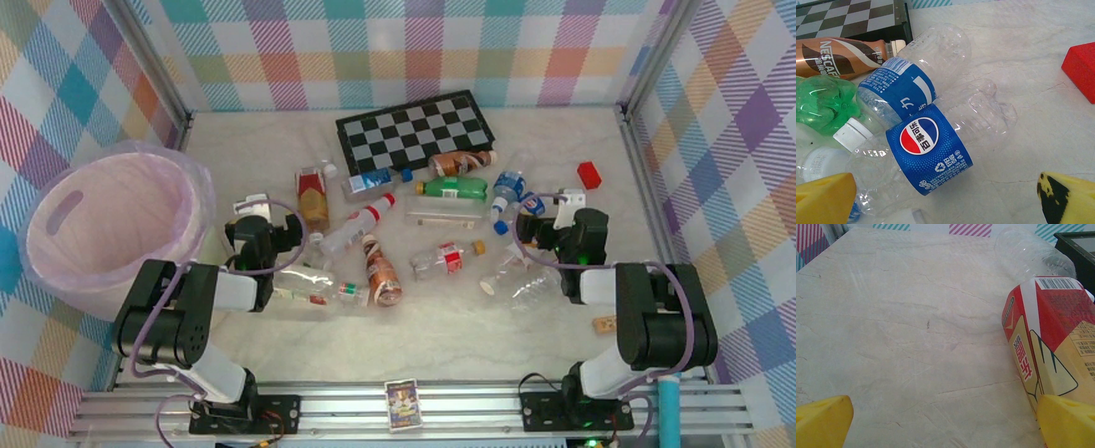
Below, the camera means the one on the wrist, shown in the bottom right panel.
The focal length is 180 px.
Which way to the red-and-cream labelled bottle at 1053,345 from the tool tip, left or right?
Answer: That's right.
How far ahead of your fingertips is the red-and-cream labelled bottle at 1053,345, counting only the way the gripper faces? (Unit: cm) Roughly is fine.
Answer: 4 cm more.
